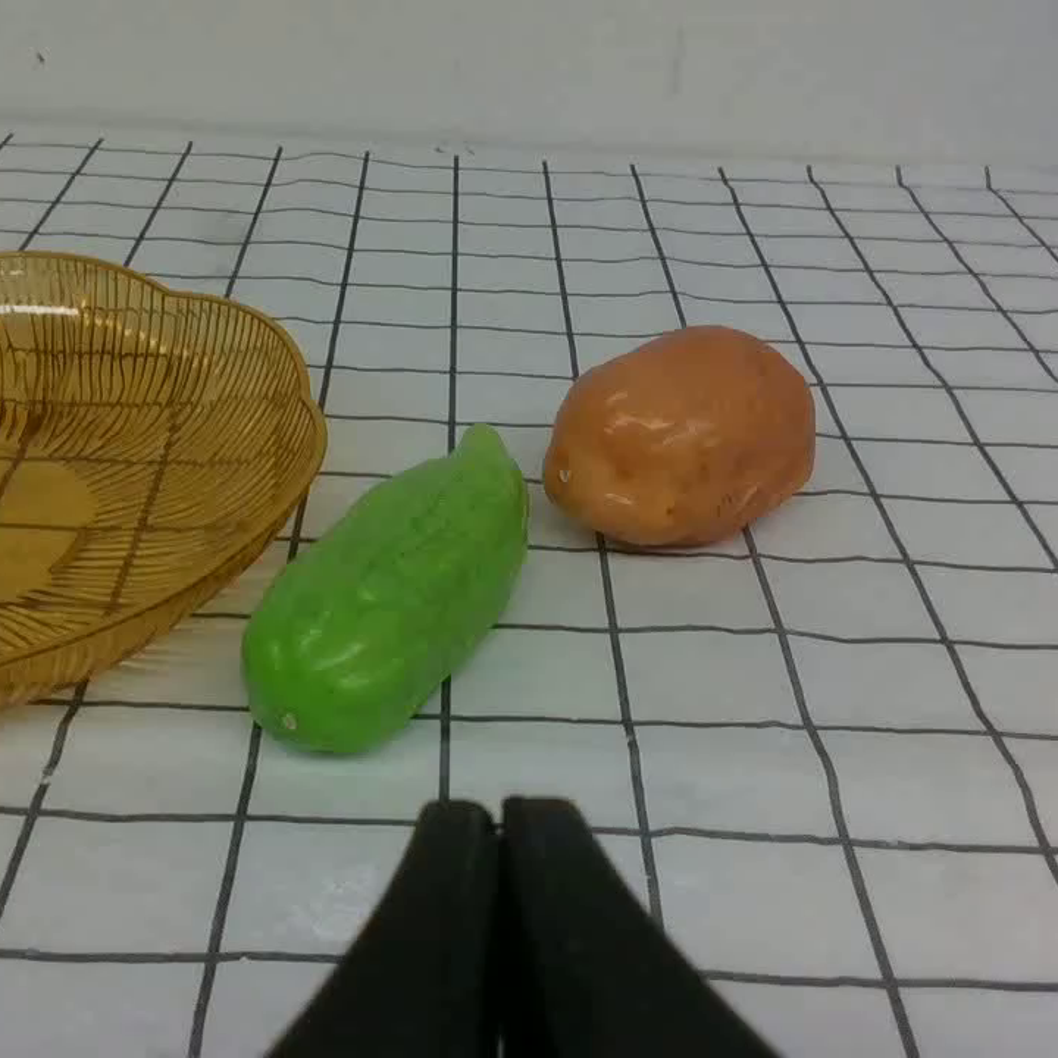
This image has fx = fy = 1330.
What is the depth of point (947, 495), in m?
0.45
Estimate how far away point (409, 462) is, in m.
0.46
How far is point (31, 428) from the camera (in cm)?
46.0
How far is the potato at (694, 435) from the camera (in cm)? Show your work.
Actual size ≈ 8.6 cm
Opposite edges: (555, 504), (805, 382)
Size in the image = √((805 - 555)² + (504 - 382)²) = 278 px
Distance = focal length · actual size / size in the image = 1330 · 8.6 / 278 = 41.1 cm
